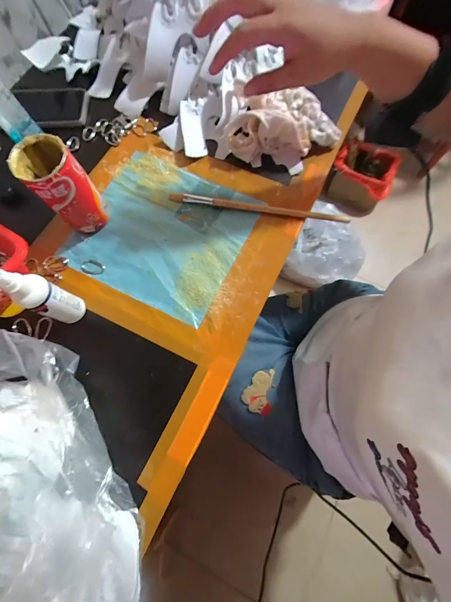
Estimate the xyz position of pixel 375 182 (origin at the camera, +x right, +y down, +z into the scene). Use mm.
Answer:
(625, -495, 1131)

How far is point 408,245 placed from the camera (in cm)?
122.9

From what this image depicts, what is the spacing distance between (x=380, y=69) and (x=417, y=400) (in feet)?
1.141

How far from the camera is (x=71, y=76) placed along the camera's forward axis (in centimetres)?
48.9

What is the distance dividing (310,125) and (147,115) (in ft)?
0.905

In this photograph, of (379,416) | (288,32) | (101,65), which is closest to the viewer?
(379,416)

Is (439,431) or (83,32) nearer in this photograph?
(439,431)

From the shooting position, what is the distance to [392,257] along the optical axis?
125.9cm

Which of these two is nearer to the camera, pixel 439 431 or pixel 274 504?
pixel 439 431

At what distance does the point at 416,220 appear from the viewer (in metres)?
1.163

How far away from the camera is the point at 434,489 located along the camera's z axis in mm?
174

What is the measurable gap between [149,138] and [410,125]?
1.253 ft

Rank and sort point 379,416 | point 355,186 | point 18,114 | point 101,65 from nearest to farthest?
1. point 379,416
2. point 18,114
3. point 101,65
4. point 355,186

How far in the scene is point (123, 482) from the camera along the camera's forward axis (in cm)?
31.8

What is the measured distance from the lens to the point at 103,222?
405mm

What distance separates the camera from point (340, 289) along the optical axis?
55.2 cm

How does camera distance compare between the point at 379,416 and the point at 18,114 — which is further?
the point at 18,114

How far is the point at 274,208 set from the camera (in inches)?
15.90

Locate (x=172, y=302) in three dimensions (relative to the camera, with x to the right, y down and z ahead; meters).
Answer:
(-0.074, 0.001, 0.379)

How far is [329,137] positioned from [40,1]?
2.207ft

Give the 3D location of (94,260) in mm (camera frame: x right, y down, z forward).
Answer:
(-192, -60, 398)

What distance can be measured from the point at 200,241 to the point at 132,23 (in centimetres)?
37.4

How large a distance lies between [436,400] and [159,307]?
0.310m
